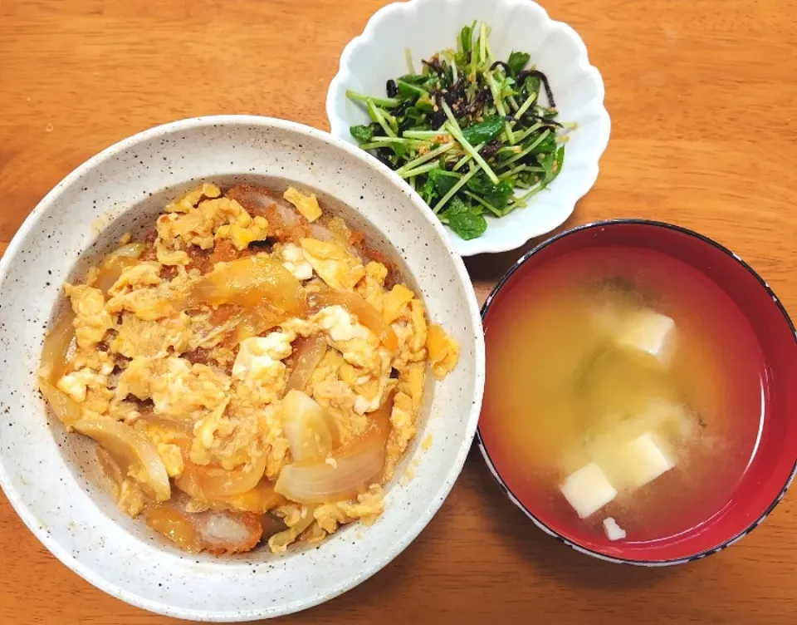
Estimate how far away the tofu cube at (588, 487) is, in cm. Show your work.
Opposite edges: (568, 503), (606, 476)
Actual size ≈ 1.7 cm
Size in the image = √((606 - 568)² + (503 - 476)²) = 47 px
Focal length ≈ 750 px
Distance = focal length · actual size / size in the image = 750 · 1.7 / 47 = 27.1 cm
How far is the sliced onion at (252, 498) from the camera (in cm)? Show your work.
Opposite edges: (230, 507), (271, 482)
Actual size ≈ 1.6 cm
Size in the image = √((271 - 230)² + (507 - 482)²) = 48 px
Distance = focal length · actual size / size in the image = 750 · 1.6 / 48 = 25.0 cm
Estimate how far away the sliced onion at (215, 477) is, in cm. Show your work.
Opposite edges: (175, 482), (263, 474)
Actual size ≈ 2.9 cm
Size in the image = √((263 - 175)² + (482 - 474)²) = 88 px
Distance = focal length · actual size / size in the image = 750 · 2.9 / 88 = 24.7 cm
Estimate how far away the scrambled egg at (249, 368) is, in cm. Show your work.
Opposite edges: (129, 235), (363, 521)
Actual size ≈ 12.3 cm
Size in the image = √((363 - 129)² + (521 - 235)²) = 370 px
Distance = focal length · actual size / size in the image = 750 · 12.3 / 370 = 24.9 cm
